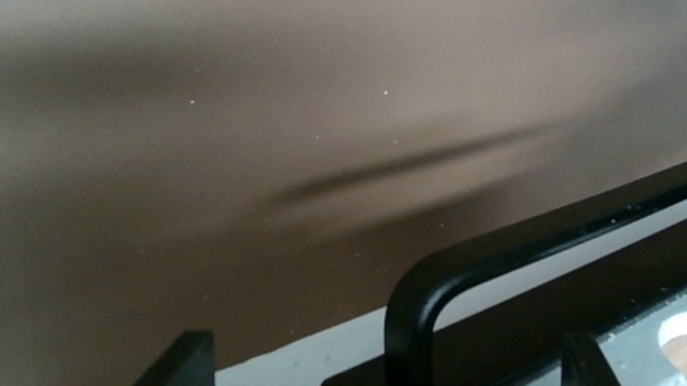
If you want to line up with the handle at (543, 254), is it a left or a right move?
Right.
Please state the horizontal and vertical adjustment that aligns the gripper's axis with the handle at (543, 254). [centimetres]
4.4cm to the right / 2.4cm up.
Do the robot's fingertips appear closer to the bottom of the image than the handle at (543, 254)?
Yes.
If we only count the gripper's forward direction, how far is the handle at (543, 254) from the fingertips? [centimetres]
About 0.6cm.
